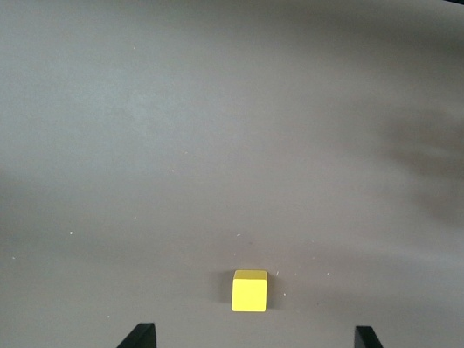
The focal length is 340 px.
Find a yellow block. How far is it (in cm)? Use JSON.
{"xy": [249, 291], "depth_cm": 48.9}
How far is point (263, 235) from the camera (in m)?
0.534
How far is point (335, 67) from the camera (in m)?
0.508
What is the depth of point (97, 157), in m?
0.519
